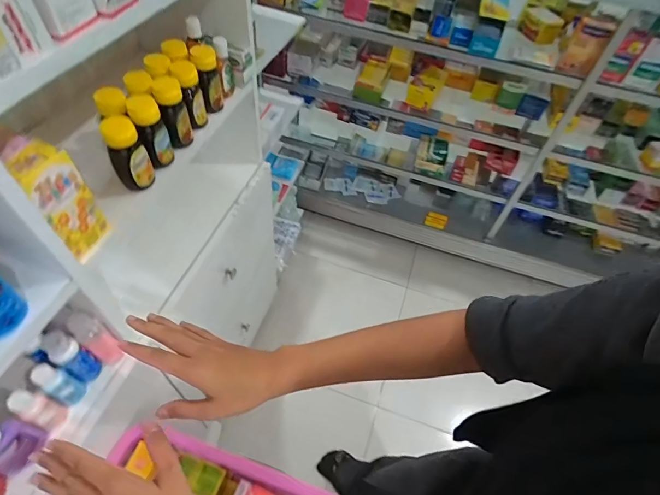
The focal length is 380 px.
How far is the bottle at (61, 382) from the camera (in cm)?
54.1
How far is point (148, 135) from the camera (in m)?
0.524
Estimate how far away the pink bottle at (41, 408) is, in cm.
51.6
